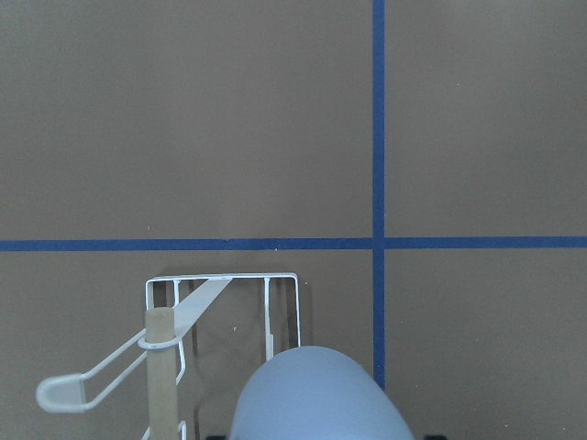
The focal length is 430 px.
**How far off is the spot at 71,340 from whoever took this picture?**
Roughly 0.383 metres.

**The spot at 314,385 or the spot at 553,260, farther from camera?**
The spot at 553,260.

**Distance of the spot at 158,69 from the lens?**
Roughly 0.369 metres.

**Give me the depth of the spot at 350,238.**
Roughly 0.371 metres.

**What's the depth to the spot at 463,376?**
Roughly 0.373 metres.

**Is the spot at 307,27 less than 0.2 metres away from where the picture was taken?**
No.

